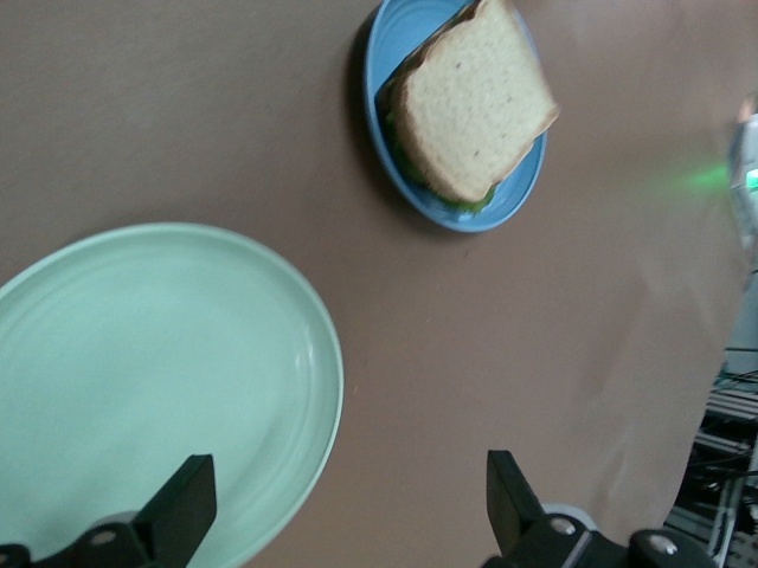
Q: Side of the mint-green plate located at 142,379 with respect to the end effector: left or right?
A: Hmm, left.
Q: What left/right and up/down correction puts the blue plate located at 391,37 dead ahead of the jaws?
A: 1.6 cm right and 23.3 cm up in the gripper's own frame.
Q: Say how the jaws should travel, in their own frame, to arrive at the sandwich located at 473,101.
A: The fingertips will meet the sandwich located at 473,101 after a gripper-frame move of 7.2 cm right, 17.8 cm up and 16.9 cm forward.
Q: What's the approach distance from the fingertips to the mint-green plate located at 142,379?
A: I'd say 8.7 cm.
